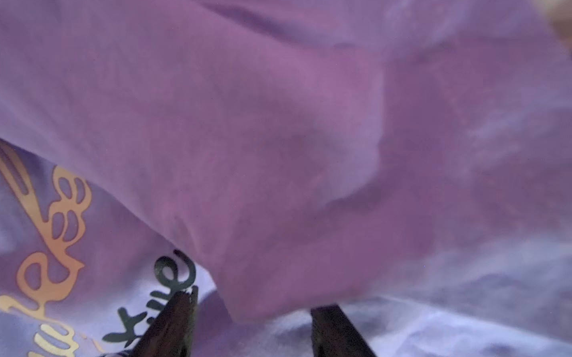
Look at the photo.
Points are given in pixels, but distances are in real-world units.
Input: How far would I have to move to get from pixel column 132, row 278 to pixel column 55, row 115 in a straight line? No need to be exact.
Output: approximately 2 inches
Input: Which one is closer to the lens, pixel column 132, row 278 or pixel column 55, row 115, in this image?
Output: pixel column 55, row 115
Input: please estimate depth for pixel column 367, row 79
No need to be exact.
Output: approximately 3 inches
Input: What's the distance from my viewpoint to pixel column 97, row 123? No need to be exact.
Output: approximately 3 inches
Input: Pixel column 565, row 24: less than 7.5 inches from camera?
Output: yep
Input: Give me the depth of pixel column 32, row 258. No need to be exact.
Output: approximately 3 inches
